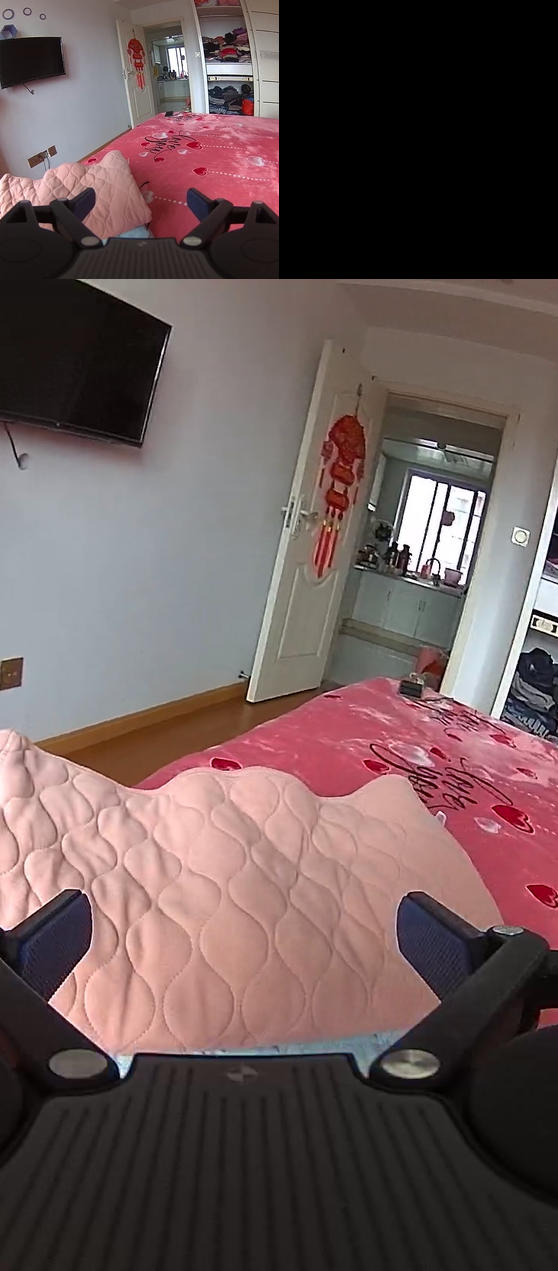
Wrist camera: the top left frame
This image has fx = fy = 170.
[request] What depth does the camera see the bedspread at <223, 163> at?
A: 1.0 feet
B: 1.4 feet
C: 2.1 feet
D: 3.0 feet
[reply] C
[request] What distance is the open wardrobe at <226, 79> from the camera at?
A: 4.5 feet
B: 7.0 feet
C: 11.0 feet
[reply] B
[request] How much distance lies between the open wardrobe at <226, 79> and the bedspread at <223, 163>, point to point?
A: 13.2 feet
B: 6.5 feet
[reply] B
